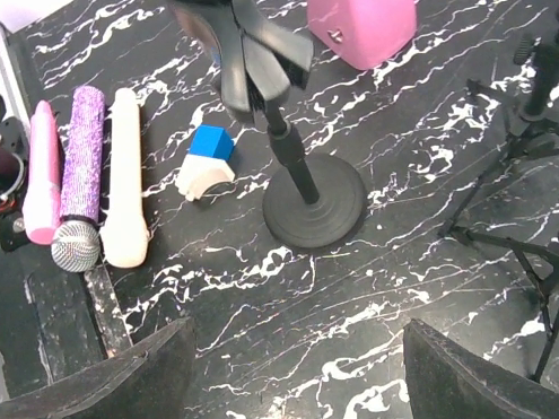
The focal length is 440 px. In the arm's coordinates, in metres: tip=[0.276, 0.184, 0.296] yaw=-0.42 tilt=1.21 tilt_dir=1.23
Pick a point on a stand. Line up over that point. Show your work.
Stand: pixel (315, 204)
Where the gripper would land: (364, 390)
Error right in the image ~ -0.041 m
Error up in the image ~ 0.184 m
Image right, in the arm's axes = (cos(yaw), sin(yaw)) = (cos(-0.42), sin(-0.42)) = (0.913, -0.408)
Image up, in the arm's axes = (-sin(yaw), cos(yaw)) = (0.408, 0.913)
Move = error right * image right + error up * image up = -0.041 * (0.913, -0.408) + 0.184 * (0.408, 0.913) = (0.038, 0.185) m
New position = tip + move = (0.276, 0.184) + (0.038, 0.185) = (0.314, 0.369) m
Length of the move = sqrt(0.038**2 + 0.185**2) = 0.189 m
Already lined up (within 0.02 m)? 0.189 >= 0.02, so no
